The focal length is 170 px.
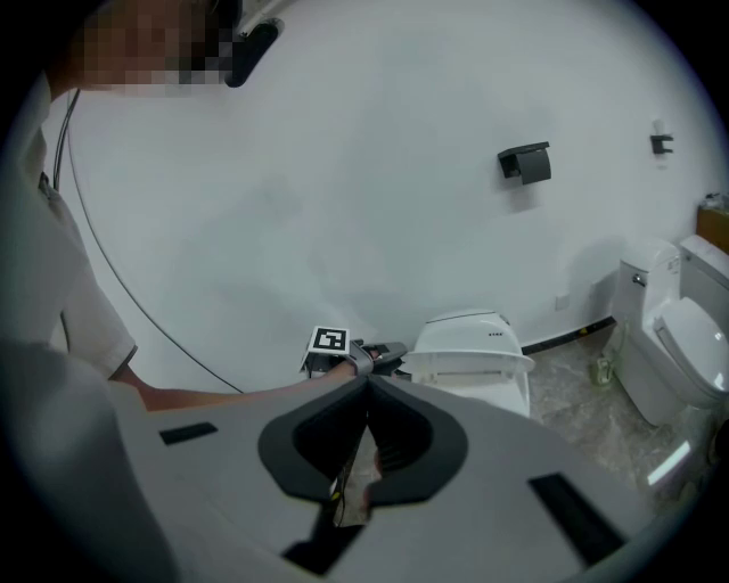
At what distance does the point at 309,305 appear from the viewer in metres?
0.873

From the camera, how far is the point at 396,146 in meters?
0.544

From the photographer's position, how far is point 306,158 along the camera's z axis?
0.645m

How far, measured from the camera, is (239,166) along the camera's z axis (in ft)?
2.193

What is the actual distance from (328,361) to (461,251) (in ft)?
2.253

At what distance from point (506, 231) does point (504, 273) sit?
0.191m

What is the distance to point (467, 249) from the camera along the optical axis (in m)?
0.668

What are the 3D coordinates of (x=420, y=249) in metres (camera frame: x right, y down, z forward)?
(0.235, -0.187, 0.730)

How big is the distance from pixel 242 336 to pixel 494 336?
0.889m

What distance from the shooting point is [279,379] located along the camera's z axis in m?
0.613

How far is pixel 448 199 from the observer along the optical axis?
59.7cm

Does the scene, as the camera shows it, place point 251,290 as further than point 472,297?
No

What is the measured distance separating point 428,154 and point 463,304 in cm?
68.7

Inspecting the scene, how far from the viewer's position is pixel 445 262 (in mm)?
723

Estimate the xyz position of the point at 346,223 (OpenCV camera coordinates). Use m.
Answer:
(-0.096, -0.318, 0.763)

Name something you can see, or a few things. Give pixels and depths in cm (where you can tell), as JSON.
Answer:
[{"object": "lid", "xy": [468, 363], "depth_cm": 56.5}, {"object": "paper holder", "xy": [526, 163]}]

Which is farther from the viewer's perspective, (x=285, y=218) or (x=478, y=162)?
(x=285, y=218)
